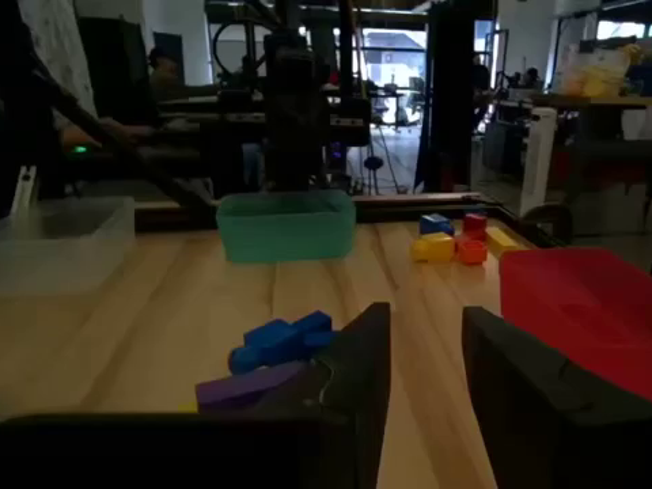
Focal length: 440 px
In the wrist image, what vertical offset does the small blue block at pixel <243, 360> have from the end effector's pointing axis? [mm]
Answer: down by 152
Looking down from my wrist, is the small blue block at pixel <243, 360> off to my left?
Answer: yes
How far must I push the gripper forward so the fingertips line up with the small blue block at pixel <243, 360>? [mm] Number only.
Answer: 200
